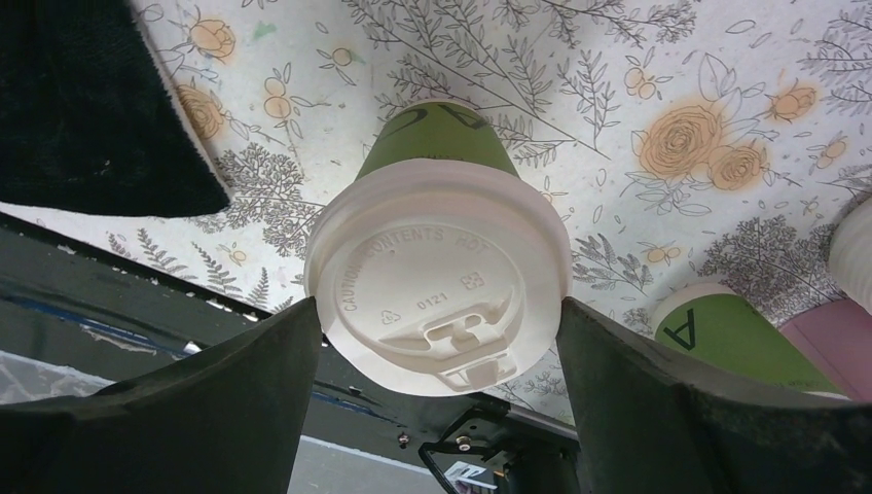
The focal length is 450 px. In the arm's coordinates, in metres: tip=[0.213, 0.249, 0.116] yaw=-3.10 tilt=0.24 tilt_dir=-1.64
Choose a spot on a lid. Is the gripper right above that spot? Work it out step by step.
Lid: pixel (437, 293)
Spot straight below the gripper: (437, 306)
Gap right in the image: about 0.000 m
Gap up in the image: about 0.013 m
Image right, in the arm's axes = (cos(yaw), sin(yaw)) = (cos(-3.10), sin(-3.10)) = (-0.999, -0.042)
Image up, in the arm's axes = (-sin(yaw), cos(yaw)) = (0.042, -0.999)
Move = gap right * image right + gap up * image up = 0.000 * (-0.999, -0.042) + 0.013 * (0.042, -0.999) = (0.001, -0.013) m
New position = tip + move = (0.213, 0.249) + (0.001, -0.013) = (0.214, 0.236) m
Distance to move = sqrt(0.001^2 + (-0.013)^2) = 0.013 m
Lined up (within 0.02 m)? 0.013 < 0.02, so yes
